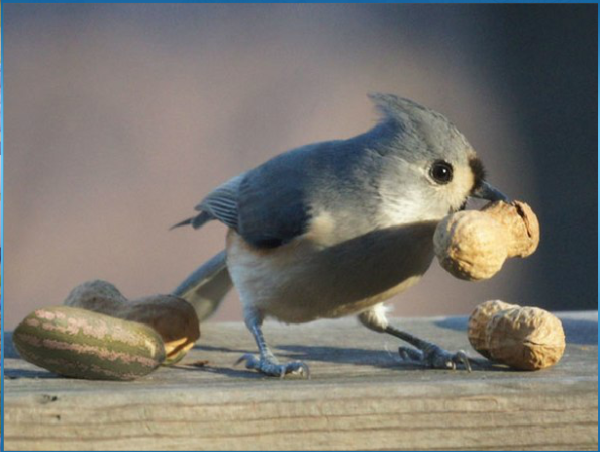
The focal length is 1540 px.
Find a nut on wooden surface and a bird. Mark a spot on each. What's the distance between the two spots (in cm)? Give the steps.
Nut on wooden surface: at (145, 313), depth ≈ 42.1 cm
Bird: at (338, 230), depth ≈ 42.3 cm
Gap across the image ≈ 5.7 cm
Depth gap = 42.3 − 42.1 = 0.2 cm
Straight-line distance = √(gap across the image² + depth gap²) = √(5.7² + 0.2²) = 5.7 cm
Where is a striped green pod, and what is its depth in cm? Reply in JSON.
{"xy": [89, 345], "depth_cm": 38.2}
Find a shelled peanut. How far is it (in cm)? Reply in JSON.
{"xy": [485, 239], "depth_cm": 38.5}
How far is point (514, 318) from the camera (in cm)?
40.3
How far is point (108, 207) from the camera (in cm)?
55.0
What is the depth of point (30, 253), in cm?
52.4
